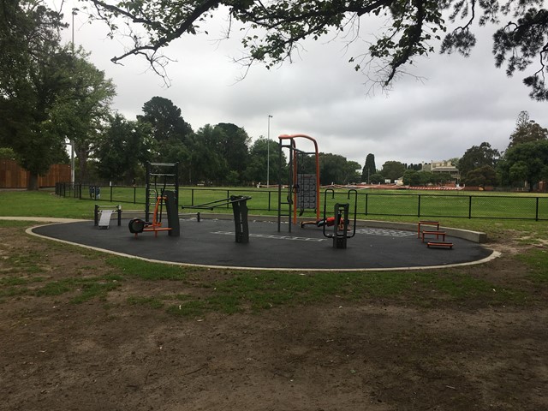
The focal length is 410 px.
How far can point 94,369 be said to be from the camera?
3.32 metres

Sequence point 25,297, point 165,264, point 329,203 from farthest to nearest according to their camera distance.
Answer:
point 329,203 → point 165,264 → point 25,297

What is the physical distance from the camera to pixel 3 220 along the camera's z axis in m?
14.6

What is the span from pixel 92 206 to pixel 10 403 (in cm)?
2136

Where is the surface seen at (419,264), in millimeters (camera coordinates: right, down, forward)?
(2811, 1129, 7855)

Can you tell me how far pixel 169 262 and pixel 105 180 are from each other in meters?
57.4

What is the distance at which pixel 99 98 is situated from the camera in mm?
49875

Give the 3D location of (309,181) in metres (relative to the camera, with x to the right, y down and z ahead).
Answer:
(1.23, -0.85, 14.18)

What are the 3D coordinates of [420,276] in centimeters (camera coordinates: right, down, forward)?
(242, 116, 673)

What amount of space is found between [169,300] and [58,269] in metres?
2.86

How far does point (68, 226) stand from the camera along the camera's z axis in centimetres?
1337

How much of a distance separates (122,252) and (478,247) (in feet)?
28.3

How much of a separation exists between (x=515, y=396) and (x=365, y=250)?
6.50 metres

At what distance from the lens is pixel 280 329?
423cm

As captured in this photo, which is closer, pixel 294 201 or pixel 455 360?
pixel 455 360

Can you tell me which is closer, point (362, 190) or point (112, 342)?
point (112, 342)

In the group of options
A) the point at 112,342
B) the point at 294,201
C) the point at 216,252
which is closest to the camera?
the point at 112,342

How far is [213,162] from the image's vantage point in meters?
78.6

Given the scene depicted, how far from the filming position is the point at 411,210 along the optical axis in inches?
943

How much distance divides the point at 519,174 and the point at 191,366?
285 feet

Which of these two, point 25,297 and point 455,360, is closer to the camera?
point 455,360

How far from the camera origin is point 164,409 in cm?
273

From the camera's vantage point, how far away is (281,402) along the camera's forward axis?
2.83 metres
